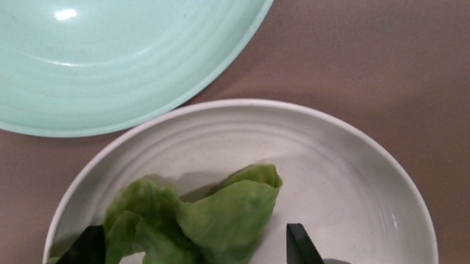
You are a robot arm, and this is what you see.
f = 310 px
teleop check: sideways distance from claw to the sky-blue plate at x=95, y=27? The side offset from the fingertips to the sky-blue plate at x=95, y=27 works out to 4.6 centimetres to the left.
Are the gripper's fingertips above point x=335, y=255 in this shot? Yes.
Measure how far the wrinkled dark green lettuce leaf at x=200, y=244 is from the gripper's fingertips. The wrinkled dark green lettuce leaf at x=200, y=244 sits 2.0 centimetres from the gripper's fingertips.
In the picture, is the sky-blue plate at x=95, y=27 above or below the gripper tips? The sky-blue plate at x=95, y=27 appears above the gripper tips in the picture.
